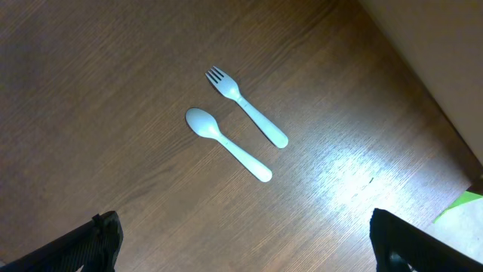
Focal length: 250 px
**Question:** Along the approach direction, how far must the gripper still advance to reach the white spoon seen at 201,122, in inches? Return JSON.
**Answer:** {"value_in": 10.1}

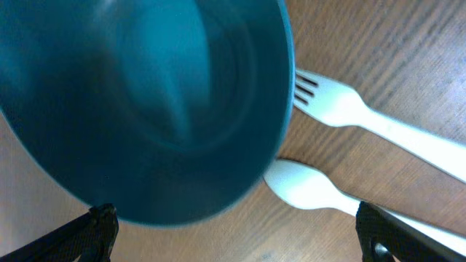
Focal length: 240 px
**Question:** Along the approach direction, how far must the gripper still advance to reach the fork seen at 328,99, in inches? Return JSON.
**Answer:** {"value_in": 2.6}

